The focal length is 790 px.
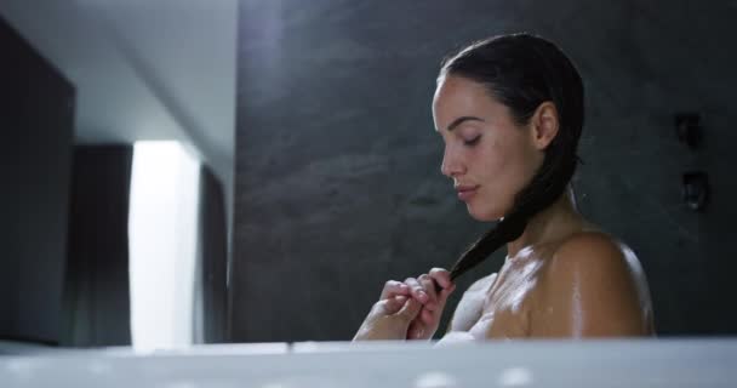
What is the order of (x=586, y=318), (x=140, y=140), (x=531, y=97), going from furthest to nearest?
(x=140, y=140), (x=531, y=97), (x=586, y=318)

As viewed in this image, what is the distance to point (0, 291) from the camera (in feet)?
7.05

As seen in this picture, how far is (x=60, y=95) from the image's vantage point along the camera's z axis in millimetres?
2258

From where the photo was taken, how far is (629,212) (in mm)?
1844

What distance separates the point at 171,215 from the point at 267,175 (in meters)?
0.32

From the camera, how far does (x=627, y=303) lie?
2.63ft

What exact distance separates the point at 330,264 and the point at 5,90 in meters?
1.10

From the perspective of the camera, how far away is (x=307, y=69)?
6.78ft

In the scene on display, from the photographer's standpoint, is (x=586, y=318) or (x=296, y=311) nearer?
(x=586, y=318)

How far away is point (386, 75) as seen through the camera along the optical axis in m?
2.02

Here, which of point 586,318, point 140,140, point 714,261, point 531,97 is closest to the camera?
point 586,318

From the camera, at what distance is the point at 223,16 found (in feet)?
7.19

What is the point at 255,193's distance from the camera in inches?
79.3

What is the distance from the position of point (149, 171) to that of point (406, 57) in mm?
775

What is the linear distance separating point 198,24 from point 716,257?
1470mm

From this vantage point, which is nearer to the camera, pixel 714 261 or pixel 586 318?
pixel 586 318

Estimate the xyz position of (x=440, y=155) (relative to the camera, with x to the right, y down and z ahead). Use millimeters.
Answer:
(176, -93, 1939)

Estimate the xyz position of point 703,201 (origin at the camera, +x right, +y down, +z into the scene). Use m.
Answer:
(0.78, 0.02, 1.84)

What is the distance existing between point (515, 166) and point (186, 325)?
122cm

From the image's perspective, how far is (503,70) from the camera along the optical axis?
1.05 meters

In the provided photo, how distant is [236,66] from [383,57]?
1.33ft

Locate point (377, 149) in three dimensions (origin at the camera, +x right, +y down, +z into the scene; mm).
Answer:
(23, -111, 1981)
